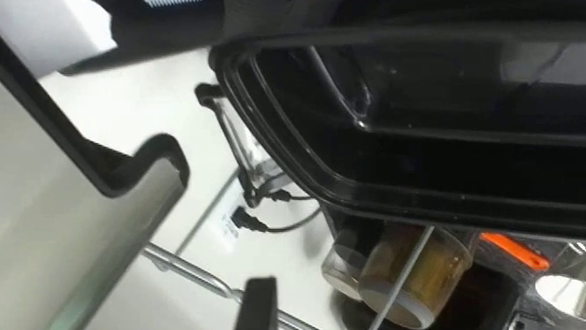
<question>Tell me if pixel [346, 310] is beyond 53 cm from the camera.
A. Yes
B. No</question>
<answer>A</answer>
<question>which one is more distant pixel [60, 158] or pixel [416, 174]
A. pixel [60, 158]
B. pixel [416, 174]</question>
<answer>B</answer>
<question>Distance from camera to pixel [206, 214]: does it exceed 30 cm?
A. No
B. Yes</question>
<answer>B</answer>
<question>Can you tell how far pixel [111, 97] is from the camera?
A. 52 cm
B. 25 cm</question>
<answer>A</answer>
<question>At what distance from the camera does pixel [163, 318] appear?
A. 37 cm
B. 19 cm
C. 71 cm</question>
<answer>C</answer>
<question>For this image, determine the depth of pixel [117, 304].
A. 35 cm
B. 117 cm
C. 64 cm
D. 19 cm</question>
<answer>C</answer>
